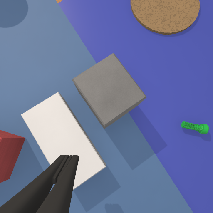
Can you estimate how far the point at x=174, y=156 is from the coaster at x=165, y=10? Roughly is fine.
20 cm
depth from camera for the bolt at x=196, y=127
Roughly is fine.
20 cm
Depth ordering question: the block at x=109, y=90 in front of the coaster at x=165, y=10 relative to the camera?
yes
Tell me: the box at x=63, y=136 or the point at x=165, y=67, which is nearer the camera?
the box at x=63, y=136
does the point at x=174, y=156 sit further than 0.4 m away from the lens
no
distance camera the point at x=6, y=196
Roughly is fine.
19 cm
